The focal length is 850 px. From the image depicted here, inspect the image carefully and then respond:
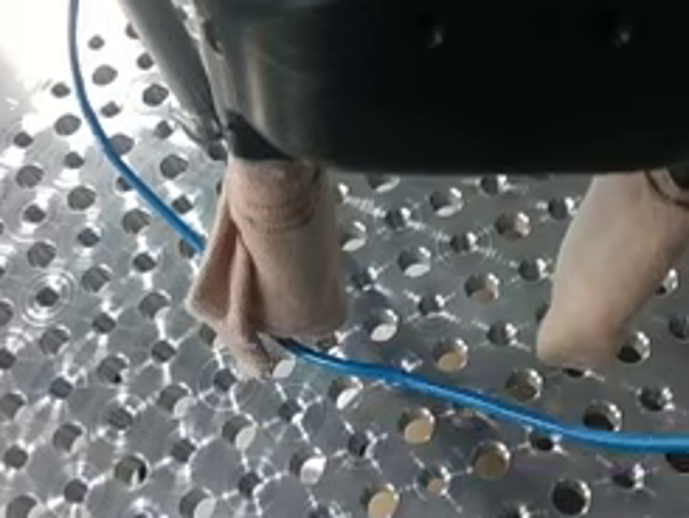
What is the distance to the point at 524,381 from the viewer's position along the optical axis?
0.212 metres

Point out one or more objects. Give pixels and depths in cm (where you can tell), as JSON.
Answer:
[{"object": "thin metal post", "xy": [136, 18], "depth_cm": 22.1}, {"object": "cable", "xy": [476, 401]}]

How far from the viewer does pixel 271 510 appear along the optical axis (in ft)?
0.684

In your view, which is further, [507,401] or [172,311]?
[172,311]

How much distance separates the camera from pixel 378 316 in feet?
0.741

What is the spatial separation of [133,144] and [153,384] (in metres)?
0.078

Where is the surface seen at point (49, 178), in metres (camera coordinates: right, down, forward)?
(-0.089, -0.024, 0.265)

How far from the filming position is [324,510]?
0.206 m

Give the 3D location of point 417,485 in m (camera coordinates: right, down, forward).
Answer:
(0.018, 0.054, 0.204)

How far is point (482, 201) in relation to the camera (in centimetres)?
23.4

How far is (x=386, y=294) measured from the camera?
22.7 centimetres

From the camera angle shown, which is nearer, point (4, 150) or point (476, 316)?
point (476, 316)

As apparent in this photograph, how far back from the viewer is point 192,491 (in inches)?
8.43

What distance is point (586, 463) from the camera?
0.199 meters

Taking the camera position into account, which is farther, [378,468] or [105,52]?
[105,52]

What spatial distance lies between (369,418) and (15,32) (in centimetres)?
18.2

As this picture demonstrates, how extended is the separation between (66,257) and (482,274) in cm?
11.9
